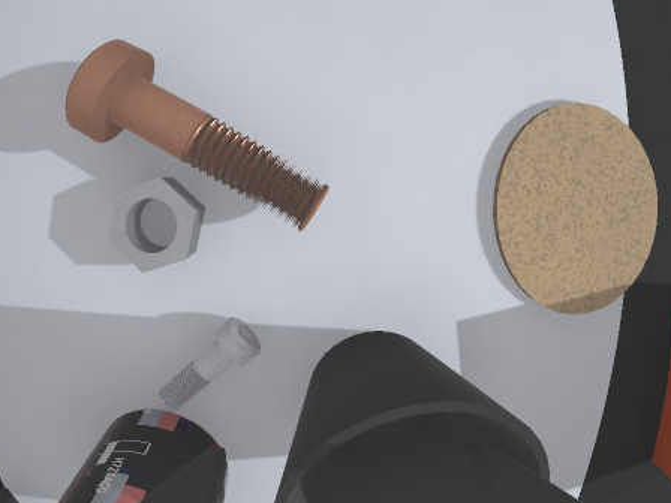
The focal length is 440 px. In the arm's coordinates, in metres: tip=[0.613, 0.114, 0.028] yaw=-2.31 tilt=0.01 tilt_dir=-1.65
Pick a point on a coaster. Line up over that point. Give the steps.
Coaster: pixel (574, 208)
Going straight down, the gripper lands at: (338, 404)
Error right in the picture ≈ 0.112 m
Error up in the picture ≈ 0.056 m
Picture right, in the arm's axes = (cos(yaw), sin(yaw)) = (cos(-2.31), sin(-2.31)) = (-0.674, -0.739)
Picture up, in the arm's axes = (-sin(yaw), cos(yaw)) = (0.739, -0.674)
Move = error right × picture right + error up × picture up = 0.112 × (-0.674, -0.739) + 0.056 × (0.739, -0.674) = (-0.034, -0.121) m
Goal = tip + move = (0.613, 0.114) + (-0.034, -0.121) = (0.579, -0.007) m
Length of the move = √((-0.034)² + (-0.121)²) = 0.126 m
Lined up before the move (within 0.02 m)? 0.126 ≥ 0.02, so no
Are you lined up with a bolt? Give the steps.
Bolt: pixel (211, 363)
Going straight down, the gripper lands at: (338, 404)
Error right in the picture ≈ -0.047 m
Error up in the picture ≈ -0.005 m, ignoring height (the point only appears above the landing spot because of the viewpoint)
Picture right, in the arm's axes = (cos(yaw), sin(yaw)) = (cos(-2.31), sin(-2.31)) = (-0.674, -0.739)
Picture up, in the arm's axes = (-sin(yaw), cos(yaw)) = (0.739, -0.674)
Move = error right × picture right + error up × picture up = -0.047 × (-0.674, -0.739) + (-0.005) × (0.739, -0.674) = (0.028, 0.038) m
Goal = tip + move = (0.613, 0.114) + (0.028, 0.038) = (0.641, 0.152) m
Length of the move = √(0.028² + 0.038²) = 0.047 m
Lined up (within 0.02 m)? 0.047 ≥ 0.02, so no
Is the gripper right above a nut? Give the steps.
Nut: pixel (132, 229)
Going straight down, the gripper lands at: (338, 404)
Error right in the picture ≈ -0.076 m
Error up in the picture ≈ 0.050 m
Picture right, in the arm's axes = (cos(yaw), sin(yaw)) = (cos(-2.31), sin(-2.31)) = (-0.674, -0.739)
Picture up, in the arm's axes = (-sin(yaw), cos(yaw)) = (0.739, -0.674)
Move = error right × picture right + error up × picture up = -0.076 × (-0.674, -0.739) + 0.050 × (0.739, -0.674) = (0.088, 0.022) m
Goal = tip + move = (0.613, 0.114) + (0.088, 0.022) = (0.701, 0.136) m
Length of the move = √(0.088² + 0.022²) = 0.091 m
Lined up (within 0.02 m)? 0.091 ≥ 0.02, so no
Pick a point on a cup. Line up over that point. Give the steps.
Cup: pixel (391, 478)
Going straight down, the gripper lands at: (338, 404)
Error right in the picture ≈ 0.026 m
Error up in the picture ≈ -0.057 m
Picture right, in the arm's axes = (cos(yaw), sin(yaw)) = (cos(-2.31), sin(-2.31)) = (-0.674, -0.739)
Picture up, in the arm's axes = (-sin(yaw), cos(yaw)) = (0.739, -0.674)
Move = error right × picture right + error up × picture up = 0.026 × (-0.674, -0.739) + (-0.057) × (0.739, -0.674) = (-0.060, 0.019) m
Goal = tip + move = (0.613, 0.114) + (-0.060, 0.019) = (0.553, 0.133) m
Length of the move = √((-0.060)² + 0.019²) = 0.063 m
Lined up before the move (within 0.02 m)? 0.063 ≥ 0.02, so no
